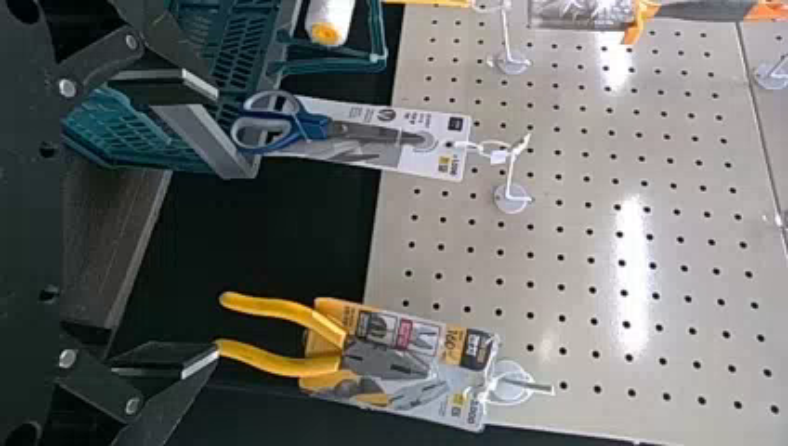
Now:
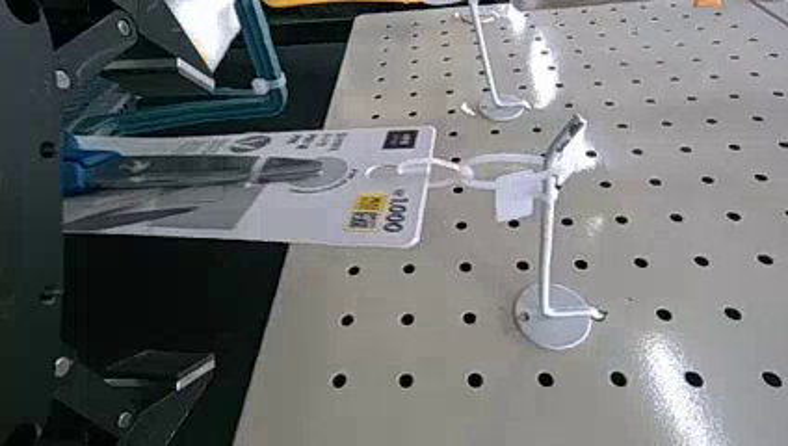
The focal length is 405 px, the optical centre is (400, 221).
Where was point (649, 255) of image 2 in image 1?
[563, 173]
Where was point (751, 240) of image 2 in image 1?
[613, 170]
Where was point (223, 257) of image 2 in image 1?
hidden
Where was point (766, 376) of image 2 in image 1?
[589, 230]
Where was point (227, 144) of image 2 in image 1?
[375, 113]
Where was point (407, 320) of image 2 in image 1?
[444, 193]
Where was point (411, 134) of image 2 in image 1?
[460, 121]
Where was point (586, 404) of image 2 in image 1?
[514, 234]
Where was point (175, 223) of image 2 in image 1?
[374, 162]
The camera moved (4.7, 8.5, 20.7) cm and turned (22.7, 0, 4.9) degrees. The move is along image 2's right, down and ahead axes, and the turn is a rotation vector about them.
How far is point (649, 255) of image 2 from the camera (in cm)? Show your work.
In image 1: (563, 173)
Lens distortion: small
With the camera's turn undone = (563, 173) rotated by (-22.7, 0, -4.9) degrees = (569, 322)
Shift in x = 569 - 649 = -80 px
Pixels from centre = 569 - 400 = 169 px
Depth = (focal length · move right - pixels from centre · move ahead) / shift = (405 · 4.7 - 169 · 20.7) / (-80) = (1903.5 - 3498.3) / (-80) = -1594.8 / (-80) = 19.9 cm
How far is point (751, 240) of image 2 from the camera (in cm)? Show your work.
In image 1: (613, 170)
Lens distortion: small
With the camera's turn undone = (613, 170) rotated by (-22.7, 0, -4.9) degrees = (619, 314)
Shift in x = 619 - 751 = -132 px
Pixels from centre = 619 - 400 = 219 px
Depth = (focal length · move right - pixels from centre · move ahead) / shift = (405 · 4.7 - 219 · 20.7) / (-132) = (1903.5 - 4533.3) / (-132) = -2629.8 / (-132) = 19.9 cm
